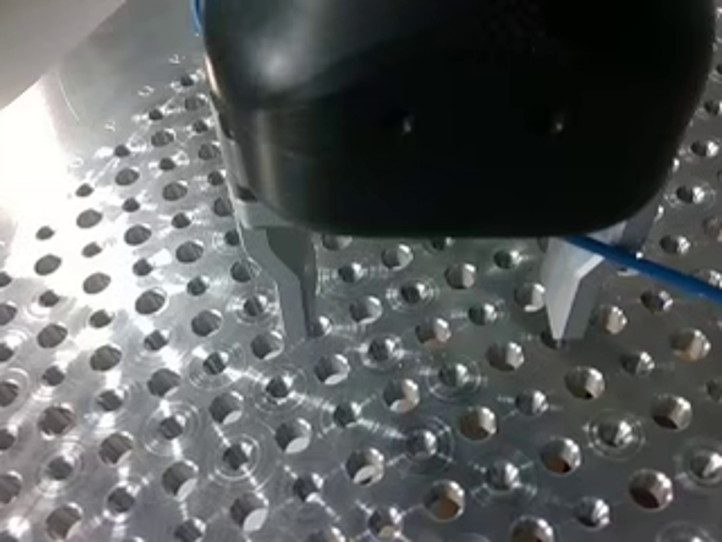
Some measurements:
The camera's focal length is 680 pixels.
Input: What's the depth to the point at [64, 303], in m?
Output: 0.207 meters
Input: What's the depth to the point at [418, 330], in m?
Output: 0.183 meters
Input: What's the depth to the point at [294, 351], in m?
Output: 0.184 meters
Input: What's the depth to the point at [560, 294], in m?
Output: 0.156 meters
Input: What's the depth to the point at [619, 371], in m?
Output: 0.166 meters
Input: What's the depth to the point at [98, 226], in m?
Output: 0.225 meters
